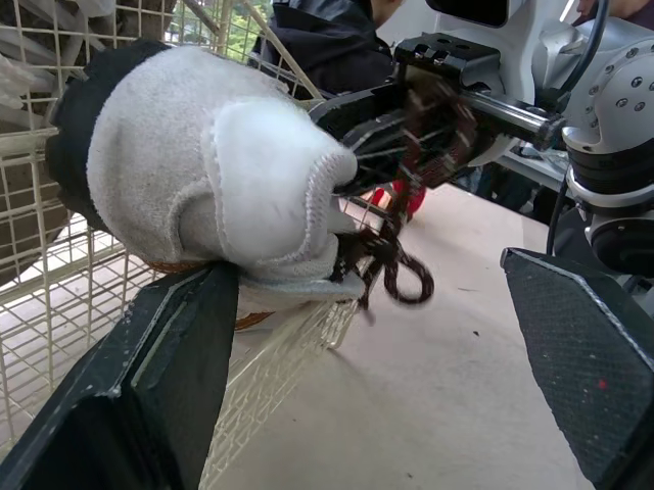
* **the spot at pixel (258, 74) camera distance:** 97 mm.
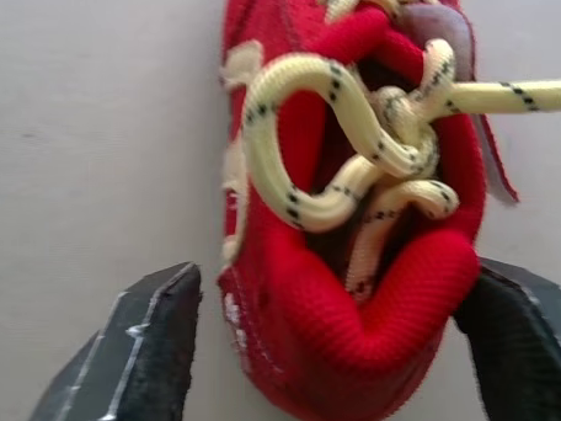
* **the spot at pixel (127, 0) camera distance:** 155 mm.
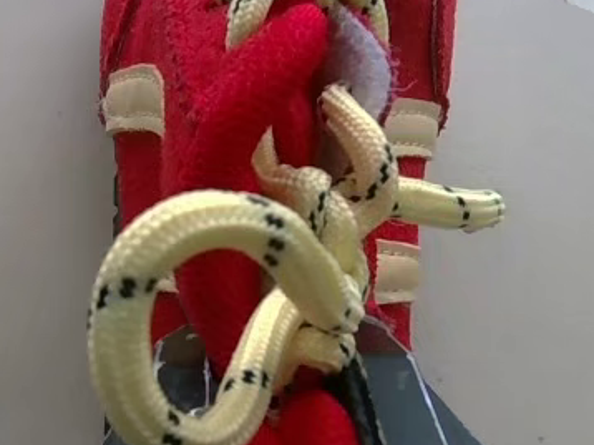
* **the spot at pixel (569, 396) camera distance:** 154 mm.
